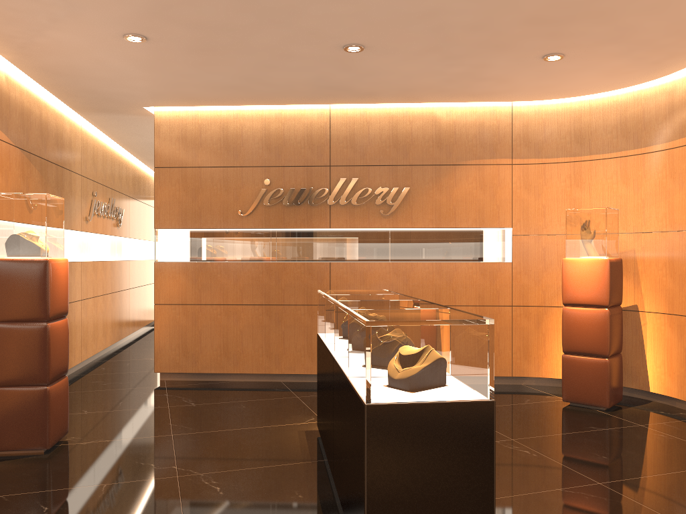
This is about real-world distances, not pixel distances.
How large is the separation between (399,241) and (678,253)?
2899 millimetres

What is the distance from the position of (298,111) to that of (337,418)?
4459mm

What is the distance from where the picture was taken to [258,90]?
6424 millimetres

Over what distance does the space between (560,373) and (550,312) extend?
707 mm

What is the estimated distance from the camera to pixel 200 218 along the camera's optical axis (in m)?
7.19

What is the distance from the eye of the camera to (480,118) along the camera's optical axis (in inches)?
275

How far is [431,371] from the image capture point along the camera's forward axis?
8.85ft

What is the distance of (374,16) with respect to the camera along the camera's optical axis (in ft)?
14.6

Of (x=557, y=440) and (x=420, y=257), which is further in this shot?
(x=420, y=257)

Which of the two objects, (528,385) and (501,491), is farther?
(528,385)

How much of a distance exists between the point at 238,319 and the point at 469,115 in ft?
12.0

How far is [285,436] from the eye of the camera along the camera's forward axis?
16.4 feet

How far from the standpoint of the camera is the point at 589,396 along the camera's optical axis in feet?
19.3

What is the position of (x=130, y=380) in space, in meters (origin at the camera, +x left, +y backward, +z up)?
(2.59, -7.26, -1.51)

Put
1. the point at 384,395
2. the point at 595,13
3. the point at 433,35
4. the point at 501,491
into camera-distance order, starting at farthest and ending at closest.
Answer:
the point at 433,35 → the point at 595,13 → the point at 501,491 → the point at 384,395

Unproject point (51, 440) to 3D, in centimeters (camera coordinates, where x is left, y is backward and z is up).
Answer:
(224, -456, -141)

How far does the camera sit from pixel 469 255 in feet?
23.0

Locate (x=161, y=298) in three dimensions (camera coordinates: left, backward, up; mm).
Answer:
(2209, -7215, -500)

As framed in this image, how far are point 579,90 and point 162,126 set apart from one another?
482 centimetres

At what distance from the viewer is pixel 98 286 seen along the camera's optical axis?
28.6 ft

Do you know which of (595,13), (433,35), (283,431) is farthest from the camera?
(283,431)

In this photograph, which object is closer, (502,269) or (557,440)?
(557,440)

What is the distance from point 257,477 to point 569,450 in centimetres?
242
